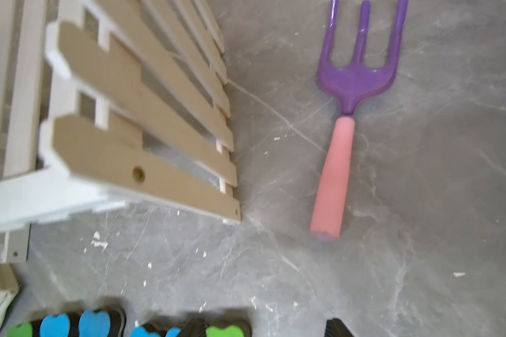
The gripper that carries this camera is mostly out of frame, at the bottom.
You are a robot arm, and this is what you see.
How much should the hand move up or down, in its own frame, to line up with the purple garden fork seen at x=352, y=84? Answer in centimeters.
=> up: 8.0 cm
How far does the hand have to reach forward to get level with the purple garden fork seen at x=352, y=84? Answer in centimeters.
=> 17.9 cm
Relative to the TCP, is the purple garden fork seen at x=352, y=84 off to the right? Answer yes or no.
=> yes
